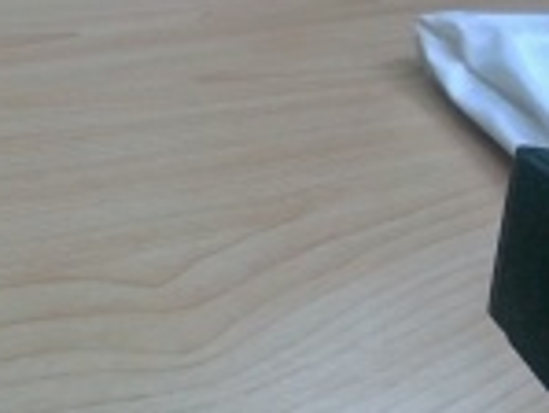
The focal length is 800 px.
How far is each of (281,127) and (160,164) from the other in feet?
0.19

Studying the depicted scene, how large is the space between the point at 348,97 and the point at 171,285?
144mm

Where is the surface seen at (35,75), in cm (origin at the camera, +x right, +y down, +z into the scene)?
(-9.6, -5.2, 30.7)

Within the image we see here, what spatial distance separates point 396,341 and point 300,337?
2.6 centimetres

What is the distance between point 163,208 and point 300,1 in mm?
204

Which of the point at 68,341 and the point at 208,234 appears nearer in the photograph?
the point at 68,341

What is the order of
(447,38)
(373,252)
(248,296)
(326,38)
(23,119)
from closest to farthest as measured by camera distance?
(248,296) < (373,252) < (23,119) < (447,38) < (326,38)

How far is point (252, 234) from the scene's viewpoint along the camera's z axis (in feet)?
0.82

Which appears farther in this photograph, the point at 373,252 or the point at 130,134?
the point at 130,134

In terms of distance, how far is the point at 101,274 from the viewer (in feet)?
0.73

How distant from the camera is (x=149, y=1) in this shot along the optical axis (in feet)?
1.27

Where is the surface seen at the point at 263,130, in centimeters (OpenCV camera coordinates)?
(-0.5, -2.8, 30.3)

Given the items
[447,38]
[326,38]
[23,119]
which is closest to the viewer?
[23,119]

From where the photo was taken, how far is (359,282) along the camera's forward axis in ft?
0.79

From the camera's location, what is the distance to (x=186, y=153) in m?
0.28

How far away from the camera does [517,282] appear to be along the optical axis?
0.343 ft

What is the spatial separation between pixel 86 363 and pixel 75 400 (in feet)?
0.04

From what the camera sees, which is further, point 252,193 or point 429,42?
point 429,42

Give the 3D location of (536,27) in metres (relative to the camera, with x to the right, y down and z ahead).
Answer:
(0.109, -0.076, 0.353)

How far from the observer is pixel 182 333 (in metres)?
0.21

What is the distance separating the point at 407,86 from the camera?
0.36m

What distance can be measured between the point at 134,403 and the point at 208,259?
5.7 cm

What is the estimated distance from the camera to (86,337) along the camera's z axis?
20.2cm
